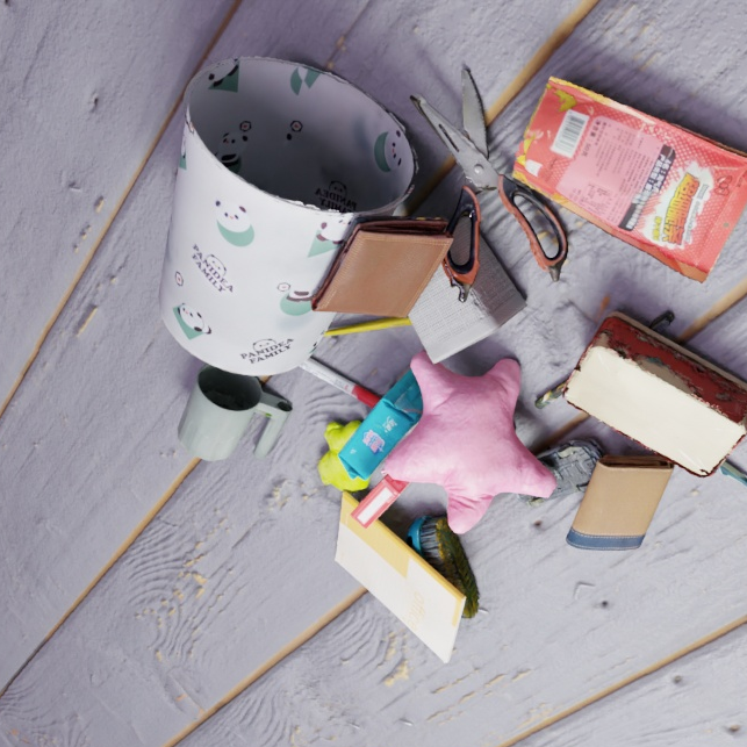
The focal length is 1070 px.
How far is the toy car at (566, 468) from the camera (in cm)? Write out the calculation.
Edges: (520, 498), (598, 443)
Actual size ≈ 10.4 cm
Size in pixels = √((598 - 520)² + (498 - 443)²) = 95 px
Distance from the camera = focal length × actual size / size in pixels = 1070 × 10.4 / 95 = 117.1 cm
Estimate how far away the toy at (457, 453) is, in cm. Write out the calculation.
Edges: (456, 372), (457, 534)
Actual size ≈ 16.9 cm
Size in pixels = √((457 - 456)² + (534 - 372)²) = 162 px
Distance from the camera = focal length × actual size / size in pixels = 1070 × 16.9 / 162 = 111.6 cm
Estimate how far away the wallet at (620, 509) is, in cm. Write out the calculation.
Edges: (640, 455), (600, 551)
Actual size ≈ 10.9 cm
Size in pixels = √((640 - 600)² + (551 - 455)²) = 104 px
Distance from the camera = focal length × actual size / size in pixels = 1070 × 10.9 / 104 = 112.1 cm
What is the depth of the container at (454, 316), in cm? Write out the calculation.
Edges: (416, 333), (506, 271)
Actual size ≈ 11.2 cm
Size in pixels = √((506 - 416)² + (333 - 271)²) = 109 px
Distance from the camera = focal length × actual size / size in pixels = 1070 × 11.2 / 109 = 109.9 cm
